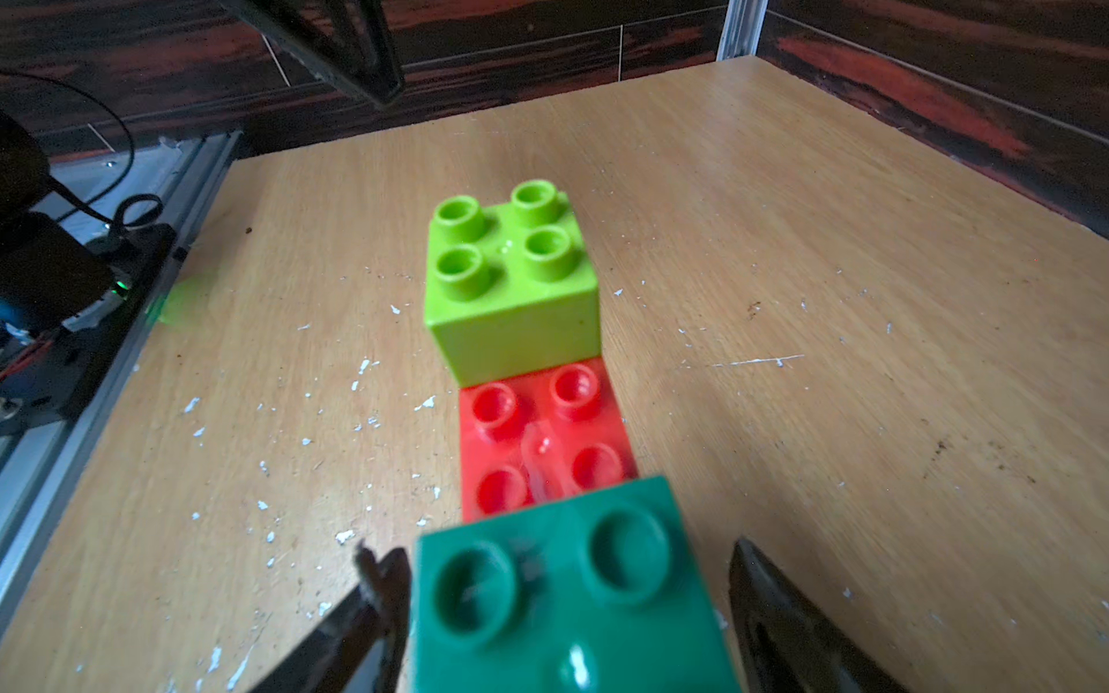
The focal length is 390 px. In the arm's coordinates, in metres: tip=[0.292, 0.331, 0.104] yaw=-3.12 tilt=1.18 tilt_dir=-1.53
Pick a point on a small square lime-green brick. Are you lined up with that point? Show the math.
Small square lime-green brick: pixel (510, 299)
Where the gripper would land, going straight down: (573, 625)
Gap right in the image ≈ -0.007 m
Gap up in the image ≈ 0.025 m
Image right, in the arm's axes = (cos(yaw), sin(yaw)) = (cos(-3.12), sin(-3.12)) = (-1.000, -0.022)
Image up, in the arm's axes = (-sin(yaw), cos(yaw)) = (0.022, -1.000)
Move = gap right × image right + gap up × image up = -0.007 × (-1.000, -0.022) + 0.025 × (0.022, -1.000) = (0.008, -0.025) m
New position = tip + move = (0.292, 0.331) + (0.008, -0.025) = (0.300, 0.306) m
Length of the move = √(0.008² + (-0.025)²) = 0.026 m
Lined up (within 0.02 m)? 0.026 ≥ 0.02, so no
